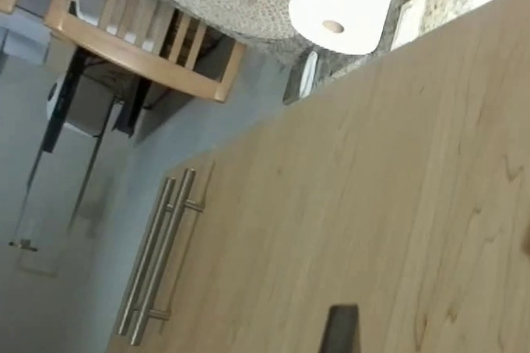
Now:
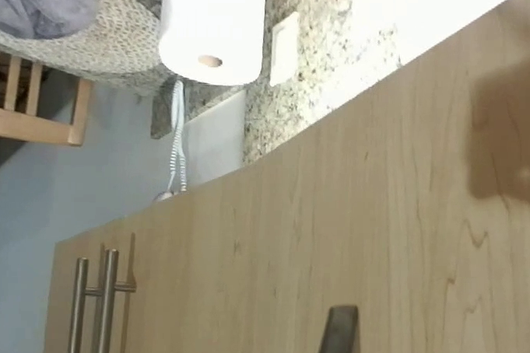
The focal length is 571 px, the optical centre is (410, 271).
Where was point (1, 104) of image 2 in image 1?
[167, 56]
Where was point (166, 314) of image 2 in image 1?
[216, 232]
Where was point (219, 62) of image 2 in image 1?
[341, 28]
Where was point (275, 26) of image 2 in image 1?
[404, 4]
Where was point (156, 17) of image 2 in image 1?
out of view
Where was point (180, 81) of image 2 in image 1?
[314, 51]
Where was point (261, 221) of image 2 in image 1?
[303, 147]
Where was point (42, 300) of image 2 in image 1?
hidden
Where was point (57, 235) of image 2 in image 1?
hidden
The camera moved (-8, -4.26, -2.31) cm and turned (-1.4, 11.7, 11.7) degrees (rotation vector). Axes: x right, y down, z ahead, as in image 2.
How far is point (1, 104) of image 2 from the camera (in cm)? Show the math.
In image 1: (167, 56)
Lens distortion: small
Corrected for the turn = (167, 56) rotated by (1.4, -11.7, -11.7) degrees = (-37, 85)
Disparity in x = -37 - 1 = -38 px
Pixels from centre = -37 - 410 = -447 px
Depth = (focal length · move right - pixels from centre · move ahead) / disparity = (571 · (-8) - (-447) · (-2.31)) / (-38) = (-4568 - 1032.57) / (-38) = -5600.57 / (-38) = 147.4 cm
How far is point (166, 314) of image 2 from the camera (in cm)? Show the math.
In image 1: (216, 232)
Lens distortion: small
Corrected for the turn = (216, 232) rotated by (1.4, -11.7, -11.7) degrees = (69, 270)
Disparity in x = 69 - 166 = -97 px
Pixels from centre = 69 - 410 = -341 px
Depth = (focal length · move right - pixels from centre · move ahead) / disparity = (571 · (-8) - (-341) · (-2.31)) / (-97) = (-4568 - 787.71) / (-97) = -5355.71 / (-97) = 55.2 cm
